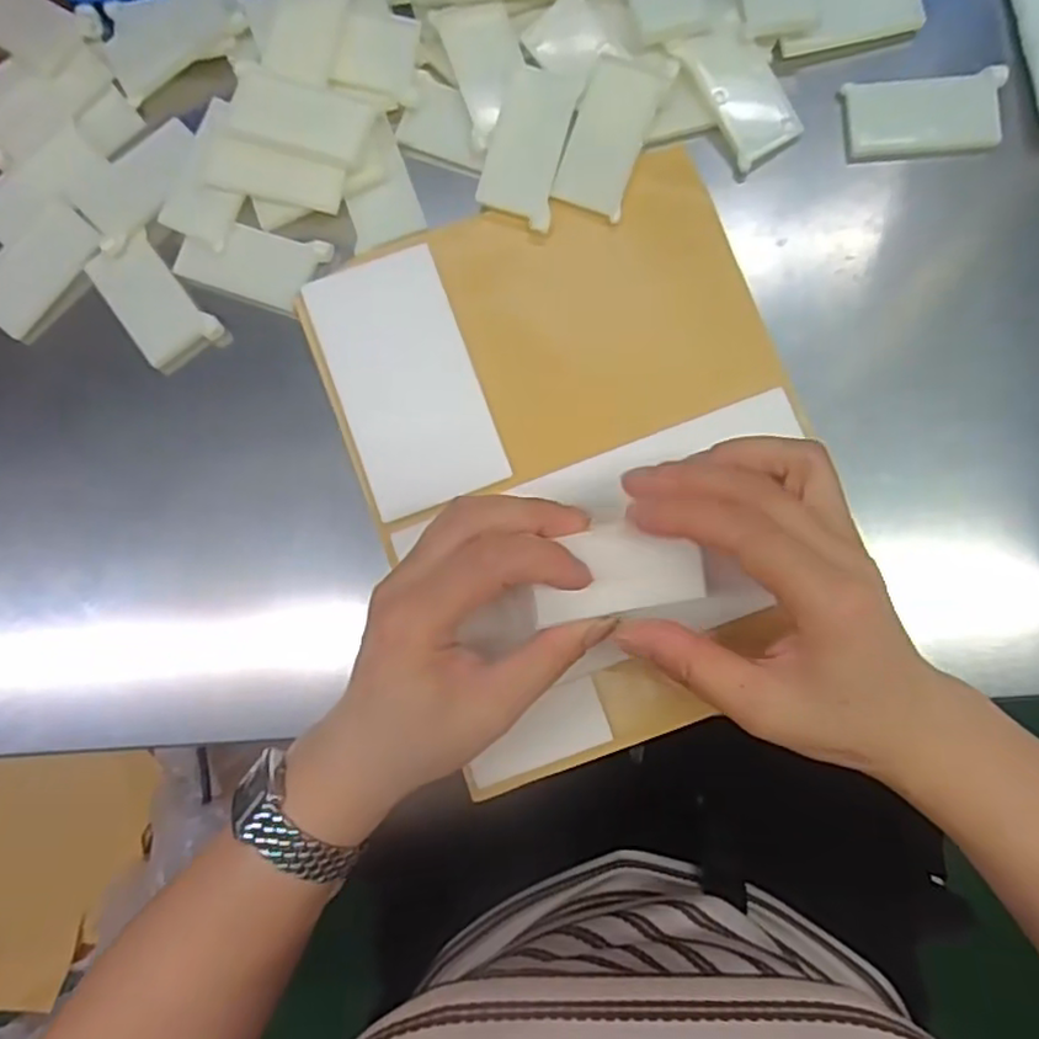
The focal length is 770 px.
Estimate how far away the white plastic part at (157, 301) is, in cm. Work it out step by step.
Endpoints: (102, 250), (182, 364)
Real span ≈ 7.4 cm
Span in the image = √((182 − 102)² + (364 − 250)²) = 139 px
Distance from the camera = focal length × real span / span in the image = 770 × 7.4 / 139 = 41.0 cm
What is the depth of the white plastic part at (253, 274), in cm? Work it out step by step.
Endpoints: (183, 239), (310, 279)
Real span ≈ 7.1 cm
Span in the image = √((310 − 183)² + (279 − 239)²) = 133 px
Distance from the camera = focal length × real span / span in the image = 770 × 7.1 / 133 = 41.1 cm
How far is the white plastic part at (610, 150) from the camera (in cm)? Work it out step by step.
Endpoints: (639, 62), (583, 209)
Real span ≈ 8.0 cm
Span in the image = √((639 − 583)² + (209 − 62)²) = 157 px
Distance from the camera = focal length × real span / span in the image = 770 × 8.0 / 157 = 39.2 cm
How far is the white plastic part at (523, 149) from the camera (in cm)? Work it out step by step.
Endpoints: (547, 70), (511, 214)
Real span ≈ 7.6 cm
Span in the image = √((547 − 511)² + (214 − 70)²) = 148 px
Distance from the camera = focal length × real span / span in the image = 770 × 7.6 / 148 = 39.5 cm
